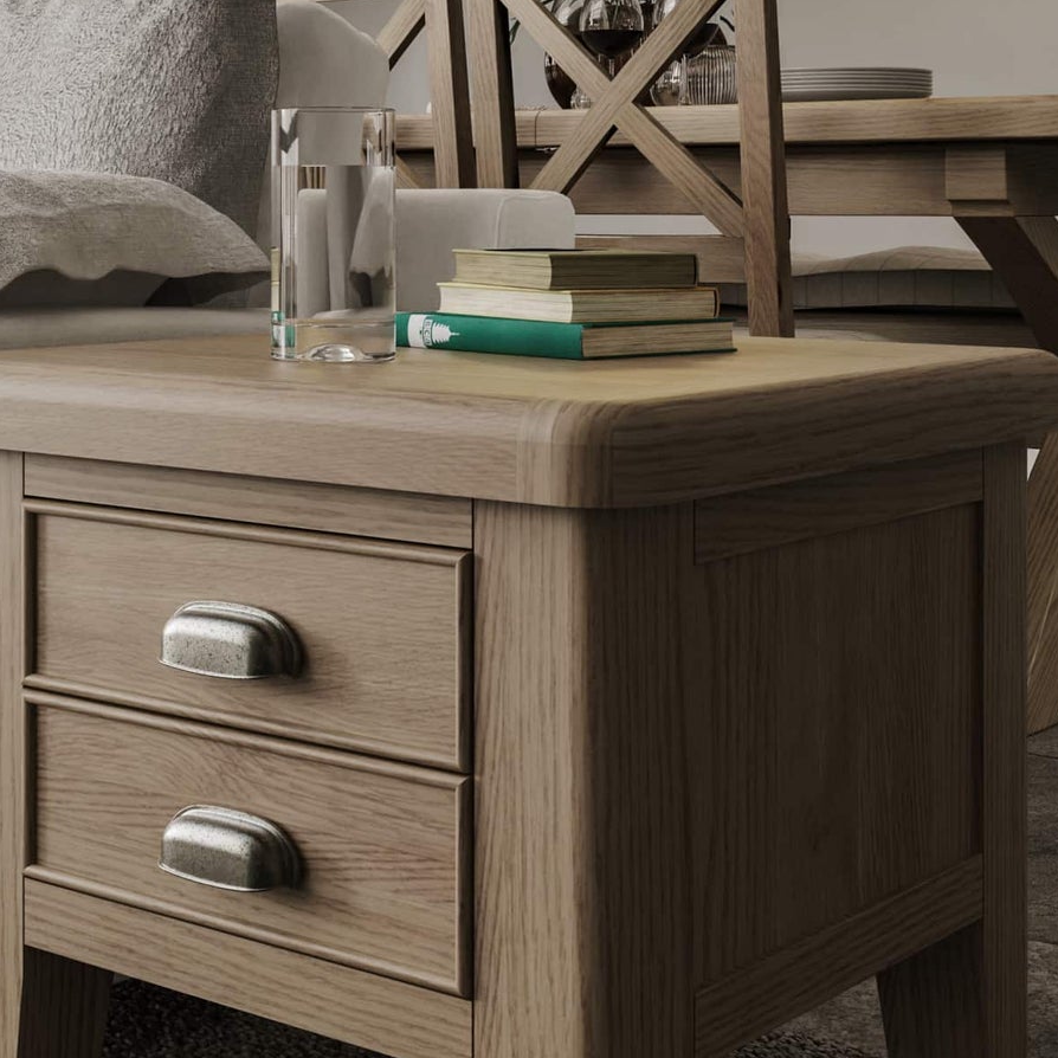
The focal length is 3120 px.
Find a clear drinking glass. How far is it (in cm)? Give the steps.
Location: (333, 234)
Endpoints: (333, 108), (333, 361)
Apparent size = 361 - 108 = 253 px
Physical size ~ 15.6 cm
Depth = focal length * physical size / apparent size = 3120 * 15.6 / 253 = 192.4 cm
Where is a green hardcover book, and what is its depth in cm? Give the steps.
Location: (559, 337)
Endpoints: (394, 327), (729, 341)
Apparent size = sqrt((729 - 394)**2 + (341 - 327)**2) = 335 px
Physical size ~ 20.6 cm
Depth = focal length * physical size / apparent size = 3120 * 20.6 / 335 = 191.9 cm
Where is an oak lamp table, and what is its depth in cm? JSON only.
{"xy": [498, 773], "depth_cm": 168.4}
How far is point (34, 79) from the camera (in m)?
2.459
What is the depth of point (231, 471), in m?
1.758
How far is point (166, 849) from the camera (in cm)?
182.4
